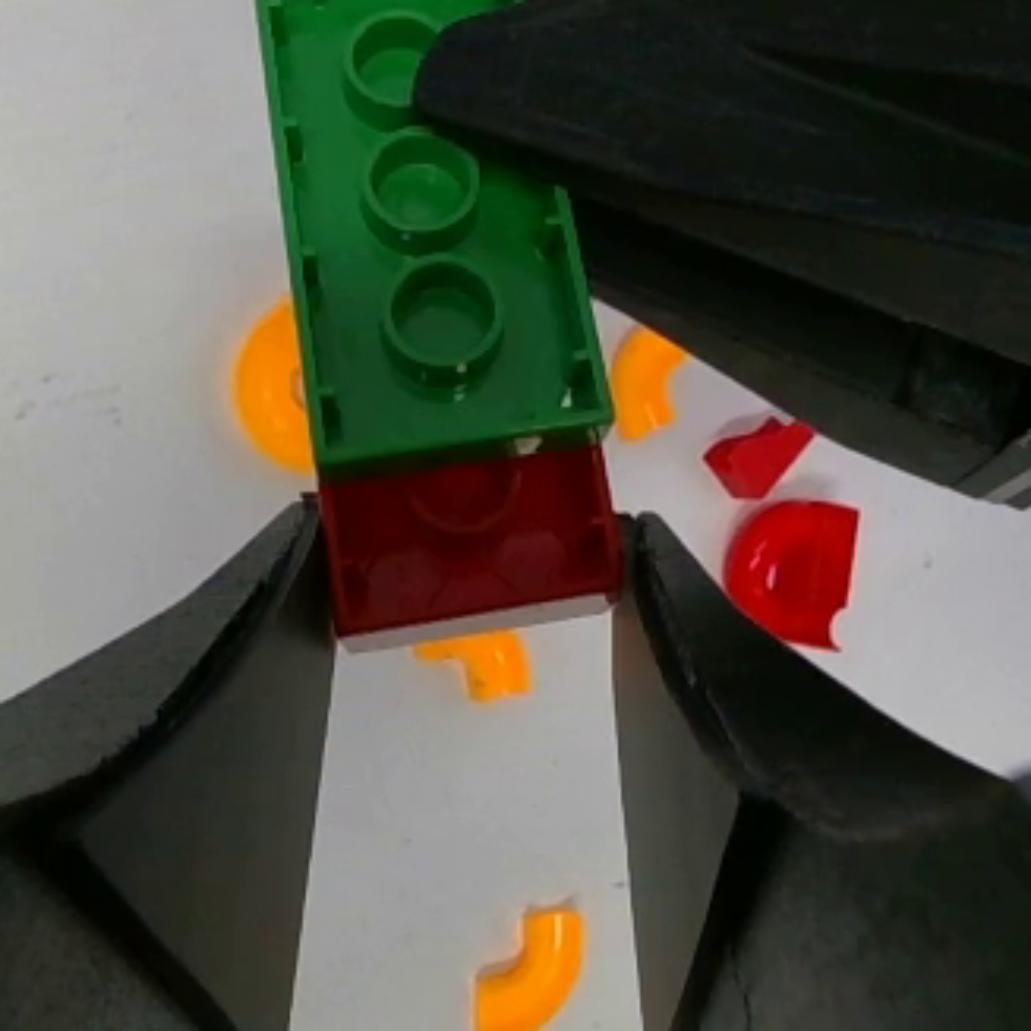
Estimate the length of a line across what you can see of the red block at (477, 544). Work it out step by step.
True span: about 3.2 cm
Edges: (333, 565), (617, 524)
Span in pixels = sqrt((617 - 333)^2 + (565 - 524)^2) = 287 px
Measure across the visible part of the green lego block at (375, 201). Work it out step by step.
True span: about 2.8 cm
Edges: (284, 215), (534, 179)
Span in pixels = sqrt((534 - 284)^2 + (215 - 179)^2) = 253 px
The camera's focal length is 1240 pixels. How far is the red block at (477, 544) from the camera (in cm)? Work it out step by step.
Distance from the camera = focal length * true span / span in pixels = 1240 * 3.2 / 287 = 13.8 cm
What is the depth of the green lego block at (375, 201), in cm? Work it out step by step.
Distance from the camera = focal length * true span / span in pixels = 1240 * 2.8 / 253 = 13.7 cm
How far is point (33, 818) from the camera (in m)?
0.059
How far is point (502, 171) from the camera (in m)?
0.139
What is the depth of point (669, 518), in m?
0.399
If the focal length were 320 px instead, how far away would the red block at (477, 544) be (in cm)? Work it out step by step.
Distance from the camera = focal length * true span / span in pixels = 320 * 3.2 / 287 = 3.6 cm
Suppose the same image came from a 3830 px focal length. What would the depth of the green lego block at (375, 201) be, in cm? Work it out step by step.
Distance from the camera = focal length * true span / span in pixels = 3830 * 2.8 / 253 = 42.4 cm
